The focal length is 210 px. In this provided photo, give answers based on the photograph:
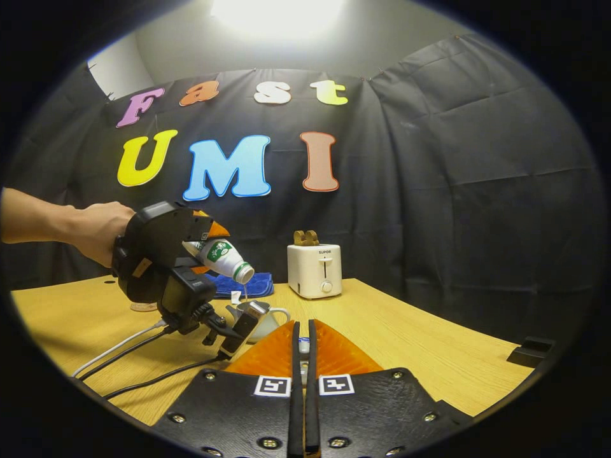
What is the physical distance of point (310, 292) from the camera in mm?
537

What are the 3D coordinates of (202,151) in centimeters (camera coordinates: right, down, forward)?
(-44.9, -39.3, 74.9)

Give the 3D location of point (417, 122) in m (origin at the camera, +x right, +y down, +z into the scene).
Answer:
(0.481, -0.515, 0.654)

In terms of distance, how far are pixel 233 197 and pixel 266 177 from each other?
0.160m

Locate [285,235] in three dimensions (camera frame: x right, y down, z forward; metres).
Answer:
(-0.079, 0.030, 0.795)

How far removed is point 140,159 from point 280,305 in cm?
95.0

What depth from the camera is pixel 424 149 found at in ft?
2.092

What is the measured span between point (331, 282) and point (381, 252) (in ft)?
1.102

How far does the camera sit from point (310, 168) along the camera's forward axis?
2.725 feet

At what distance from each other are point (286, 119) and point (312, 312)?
92.3 centimetres

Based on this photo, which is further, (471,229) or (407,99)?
(407,99)

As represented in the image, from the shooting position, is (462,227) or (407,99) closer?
(462,227)

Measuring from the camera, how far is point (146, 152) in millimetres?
682

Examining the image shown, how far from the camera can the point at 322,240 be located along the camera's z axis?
0.823 meters

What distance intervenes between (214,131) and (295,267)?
77.2 cm

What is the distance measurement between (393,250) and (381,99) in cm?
91.4

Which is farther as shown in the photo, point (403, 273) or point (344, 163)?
point (344, 163)

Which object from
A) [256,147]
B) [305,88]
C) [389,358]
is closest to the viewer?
[389,358]

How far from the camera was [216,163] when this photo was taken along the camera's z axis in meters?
0.753

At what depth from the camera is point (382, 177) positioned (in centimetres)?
81.1

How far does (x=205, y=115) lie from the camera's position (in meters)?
0.783

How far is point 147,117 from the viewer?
0.708m

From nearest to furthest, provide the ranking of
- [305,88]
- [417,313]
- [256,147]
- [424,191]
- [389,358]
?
[389,358] < [417,313] < [424,191] < [256,147] < [305,88]
